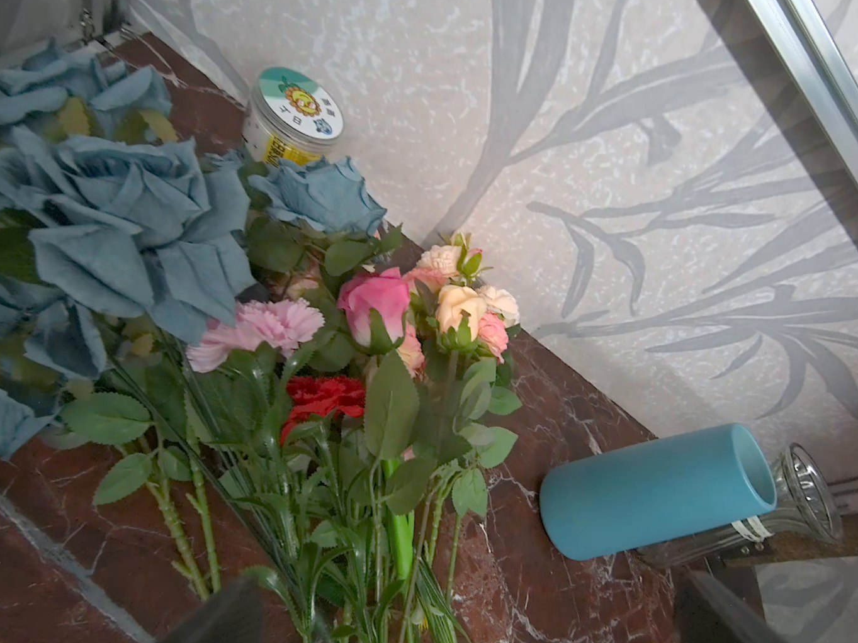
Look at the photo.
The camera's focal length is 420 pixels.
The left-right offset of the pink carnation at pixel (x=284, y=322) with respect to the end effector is 10.4 cm left.
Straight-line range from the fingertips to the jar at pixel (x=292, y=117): 40.5 cm.
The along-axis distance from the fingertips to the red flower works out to 18.1 cm.
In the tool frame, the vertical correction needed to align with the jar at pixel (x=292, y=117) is 9.7 cm up.
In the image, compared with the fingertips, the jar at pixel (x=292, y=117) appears higher.
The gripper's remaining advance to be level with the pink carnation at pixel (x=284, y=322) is 16.0 cm.
